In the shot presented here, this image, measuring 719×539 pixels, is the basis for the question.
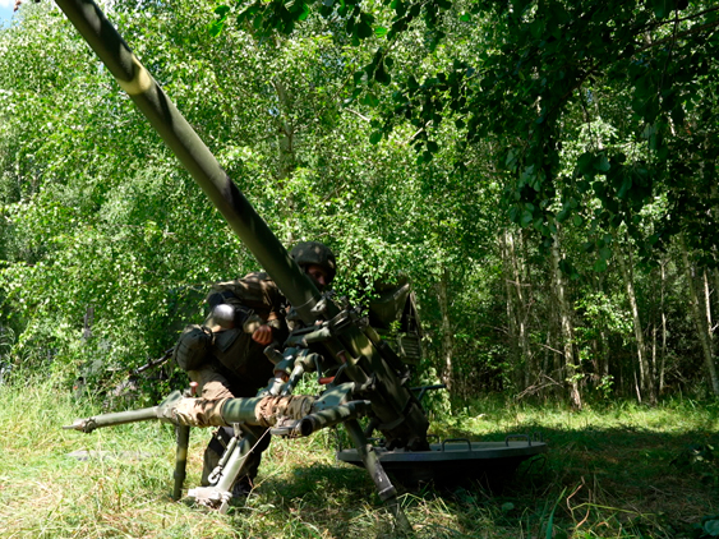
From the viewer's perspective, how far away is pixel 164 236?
32.3 feet

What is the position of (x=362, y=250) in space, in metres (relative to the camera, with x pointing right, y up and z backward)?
(0.03, 0.25, -9.11)

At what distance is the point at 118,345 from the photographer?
10.1 metres

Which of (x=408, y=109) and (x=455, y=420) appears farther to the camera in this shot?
(x=455, y=420)

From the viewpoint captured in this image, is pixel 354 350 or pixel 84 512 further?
pixel 354 350

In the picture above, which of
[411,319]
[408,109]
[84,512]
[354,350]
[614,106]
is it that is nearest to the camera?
[84,512]

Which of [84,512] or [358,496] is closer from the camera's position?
[84,512]

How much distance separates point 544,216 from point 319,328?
177 cm

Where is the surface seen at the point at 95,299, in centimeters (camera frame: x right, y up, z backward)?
(-389, -44, -988)

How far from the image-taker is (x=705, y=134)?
5.49 meters

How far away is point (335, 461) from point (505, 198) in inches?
121

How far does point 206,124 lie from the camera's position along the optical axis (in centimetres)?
1032

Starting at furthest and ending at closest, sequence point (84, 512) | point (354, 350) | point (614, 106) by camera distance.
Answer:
point (614, 106) → point (354, 350) → point (84, 512)

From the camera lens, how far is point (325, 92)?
1073 centimetres

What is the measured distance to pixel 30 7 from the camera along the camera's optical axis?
60.9ft

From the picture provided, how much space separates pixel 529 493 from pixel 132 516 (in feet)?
8.84

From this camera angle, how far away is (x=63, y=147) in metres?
10.3

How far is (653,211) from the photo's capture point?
10.9m

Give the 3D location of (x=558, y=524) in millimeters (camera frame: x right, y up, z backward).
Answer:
(1070, -1373, -3754)

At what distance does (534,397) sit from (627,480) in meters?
10.9

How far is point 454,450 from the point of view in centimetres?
490

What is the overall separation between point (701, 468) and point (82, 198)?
11.9 m

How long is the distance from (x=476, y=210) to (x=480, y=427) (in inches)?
143
